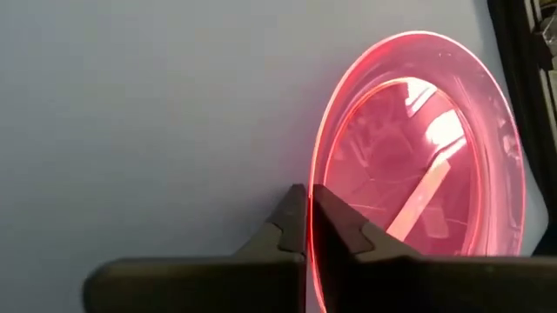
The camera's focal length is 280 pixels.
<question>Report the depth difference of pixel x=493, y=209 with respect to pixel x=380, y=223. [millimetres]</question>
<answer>approx. 34 mm</answer>
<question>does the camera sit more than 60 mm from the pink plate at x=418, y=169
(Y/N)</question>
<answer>Y</answer>
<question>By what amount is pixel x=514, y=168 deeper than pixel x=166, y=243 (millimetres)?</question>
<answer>approx. 82 mm</answer>
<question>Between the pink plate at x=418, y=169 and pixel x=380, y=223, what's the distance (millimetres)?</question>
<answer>approx. 37 mm</answer>
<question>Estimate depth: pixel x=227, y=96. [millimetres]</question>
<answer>approx. 95 mm</answer>
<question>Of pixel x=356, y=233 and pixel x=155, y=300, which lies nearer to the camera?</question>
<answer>pixel x=155, y=300</answer>
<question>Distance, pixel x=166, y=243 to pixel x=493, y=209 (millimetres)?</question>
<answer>approx. 182 mm</answer>
